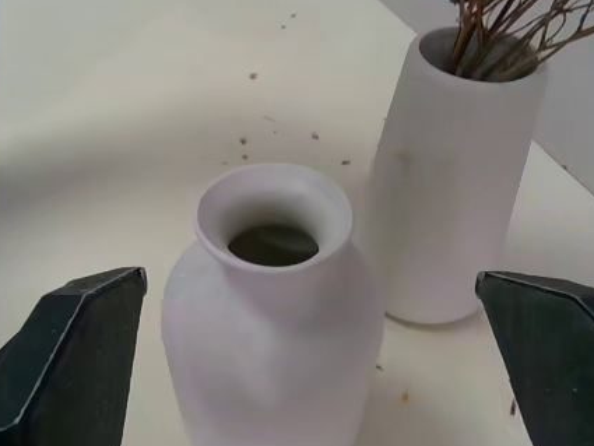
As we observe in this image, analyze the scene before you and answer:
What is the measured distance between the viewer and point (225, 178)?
178 mm

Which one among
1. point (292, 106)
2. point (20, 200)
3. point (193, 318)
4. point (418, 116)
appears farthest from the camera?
point (292, 106)

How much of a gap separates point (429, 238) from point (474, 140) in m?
0.053

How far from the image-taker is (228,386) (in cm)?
17.5

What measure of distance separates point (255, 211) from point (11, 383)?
0.129 meters

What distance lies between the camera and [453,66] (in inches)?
9.84

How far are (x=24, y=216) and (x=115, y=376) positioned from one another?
30.3 cm

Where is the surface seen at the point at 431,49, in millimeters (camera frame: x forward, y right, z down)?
(252, 60, -78)

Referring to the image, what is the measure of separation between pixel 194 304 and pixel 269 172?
0.162ft

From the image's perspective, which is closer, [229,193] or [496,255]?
[229,193]

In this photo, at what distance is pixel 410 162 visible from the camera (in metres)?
0.250

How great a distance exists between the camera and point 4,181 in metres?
0.370

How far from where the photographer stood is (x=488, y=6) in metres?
0.224

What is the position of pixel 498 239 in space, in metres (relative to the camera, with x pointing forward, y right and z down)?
(0.278, 0.100, 0.008)

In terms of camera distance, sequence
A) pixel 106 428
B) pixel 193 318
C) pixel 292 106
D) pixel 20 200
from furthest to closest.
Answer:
pixel 292 106 > pixel 20 200 > pixel 193 318 > pixel 106 428

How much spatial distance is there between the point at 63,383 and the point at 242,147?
0.354 meters

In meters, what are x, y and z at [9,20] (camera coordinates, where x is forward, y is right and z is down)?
(0.548, -0.294, -0.207)

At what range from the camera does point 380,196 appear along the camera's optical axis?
273mm

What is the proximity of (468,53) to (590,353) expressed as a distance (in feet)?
0.648

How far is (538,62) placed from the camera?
23.5 centimetres

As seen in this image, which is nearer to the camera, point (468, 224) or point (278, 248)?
point (278, 248)

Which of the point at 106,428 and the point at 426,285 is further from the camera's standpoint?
the point at 426,285

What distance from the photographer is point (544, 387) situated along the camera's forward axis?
83 millimetres
